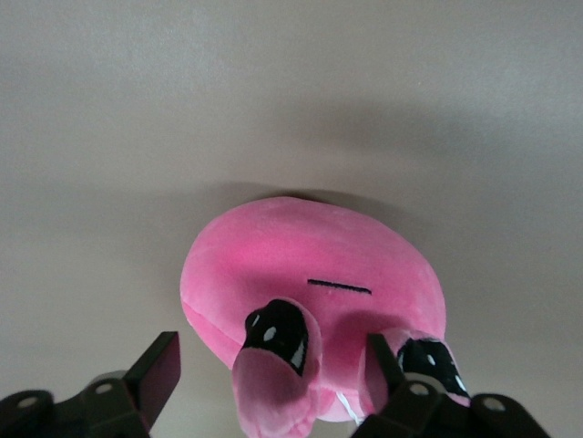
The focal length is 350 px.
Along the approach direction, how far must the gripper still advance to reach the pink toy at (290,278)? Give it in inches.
1.3
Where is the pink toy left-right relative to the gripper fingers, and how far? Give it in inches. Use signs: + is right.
0.3
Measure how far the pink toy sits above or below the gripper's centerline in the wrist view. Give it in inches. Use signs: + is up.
1.1
